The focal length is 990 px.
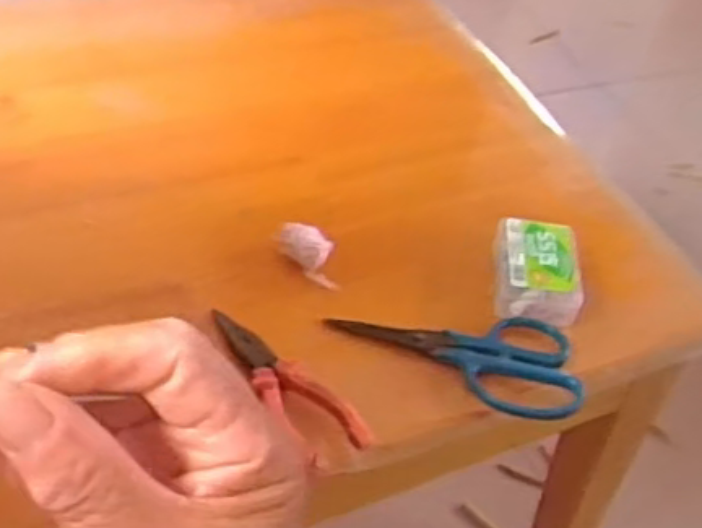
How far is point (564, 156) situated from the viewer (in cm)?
88.7

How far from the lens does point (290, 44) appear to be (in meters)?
0.934

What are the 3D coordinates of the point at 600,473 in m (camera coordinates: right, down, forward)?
(0.215, 0.181, 0.838)

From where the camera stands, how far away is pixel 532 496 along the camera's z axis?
983mm

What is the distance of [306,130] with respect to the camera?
0.860 meters

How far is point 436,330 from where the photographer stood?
26.78 inches

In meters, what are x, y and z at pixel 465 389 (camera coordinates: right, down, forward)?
(0.076, 0.083, 0.653)

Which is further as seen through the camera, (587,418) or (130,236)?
(587,418)

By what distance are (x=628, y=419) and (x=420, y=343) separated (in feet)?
0.760

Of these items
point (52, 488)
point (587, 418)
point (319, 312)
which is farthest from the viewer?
point (587, 418)

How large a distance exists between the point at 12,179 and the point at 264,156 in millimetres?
199

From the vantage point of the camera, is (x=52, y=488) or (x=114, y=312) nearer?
(x=52, y=488)

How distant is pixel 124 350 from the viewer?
0.236 m

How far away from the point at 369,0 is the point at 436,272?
387mm

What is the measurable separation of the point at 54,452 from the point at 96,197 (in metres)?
0.549

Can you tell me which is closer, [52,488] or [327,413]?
[52,488]

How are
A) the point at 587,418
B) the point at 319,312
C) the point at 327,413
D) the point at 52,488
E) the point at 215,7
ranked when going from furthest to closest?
the point at 215,7 > the point at 587,418 > the point at 319,312 > the point at 327,413 > the point at 52,488

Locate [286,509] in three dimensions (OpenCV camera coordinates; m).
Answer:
(-0.016, 0.062, 0.248)

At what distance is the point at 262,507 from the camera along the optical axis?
0.243m

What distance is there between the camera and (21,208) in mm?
745

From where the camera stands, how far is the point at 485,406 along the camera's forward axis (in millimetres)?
638

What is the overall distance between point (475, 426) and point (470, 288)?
109mm

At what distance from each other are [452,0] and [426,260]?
1490mm
